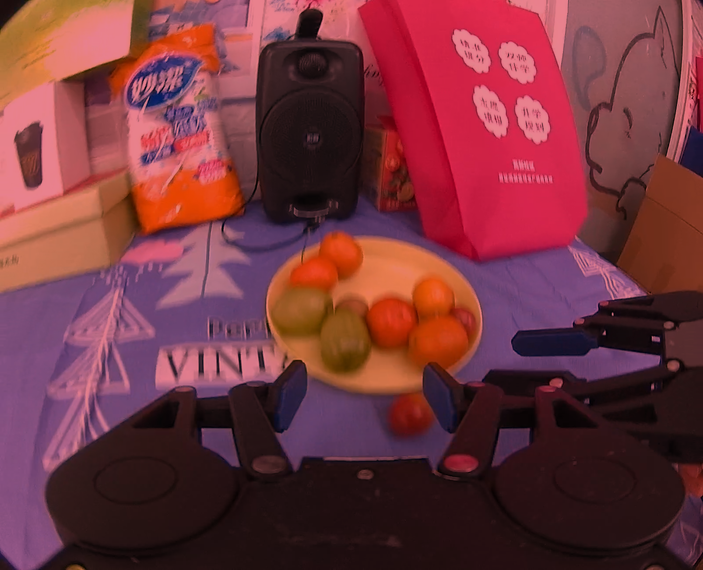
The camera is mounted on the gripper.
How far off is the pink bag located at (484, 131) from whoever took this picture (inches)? 13.5 inches
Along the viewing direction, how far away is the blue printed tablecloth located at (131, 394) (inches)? 7.2 inches
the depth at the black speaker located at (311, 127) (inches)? 13.2 inches
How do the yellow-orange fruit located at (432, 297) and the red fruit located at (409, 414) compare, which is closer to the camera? the red fruit
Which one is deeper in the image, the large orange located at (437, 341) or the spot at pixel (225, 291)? the spot at pixel (225, 291)
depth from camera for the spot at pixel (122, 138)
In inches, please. 11.8 inches
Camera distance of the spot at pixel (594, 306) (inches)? 12.7 inches
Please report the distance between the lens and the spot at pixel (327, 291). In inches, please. 10.1 inches
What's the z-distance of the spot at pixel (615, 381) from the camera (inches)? 4.1 inches
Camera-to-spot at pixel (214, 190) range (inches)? 14.3 inches
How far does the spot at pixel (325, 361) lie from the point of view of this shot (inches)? 8.7 inches
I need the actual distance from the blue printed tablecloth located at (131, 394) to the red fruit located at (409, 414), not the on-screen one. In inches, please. 7.6 inches
